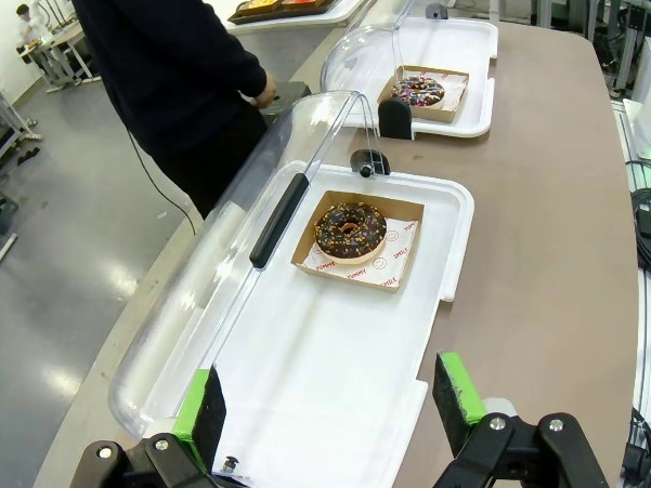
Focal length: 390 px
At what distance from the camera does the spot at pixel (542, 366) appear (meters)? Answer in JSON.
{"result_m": 0.378}

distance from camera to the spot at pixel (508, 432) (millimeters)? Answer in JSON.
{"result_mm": 85}

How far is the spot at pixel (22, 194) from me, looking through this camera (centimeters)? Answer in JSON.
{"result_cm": 267.4}

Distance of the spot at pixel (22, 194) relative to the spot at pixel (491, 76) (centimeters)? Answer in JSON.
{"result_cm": 357.5}

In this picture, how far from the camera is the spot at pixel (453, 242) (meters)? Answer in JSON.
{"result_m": 0.467}

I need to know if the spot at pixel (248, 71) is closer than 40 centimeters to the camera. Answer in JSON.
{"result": false}

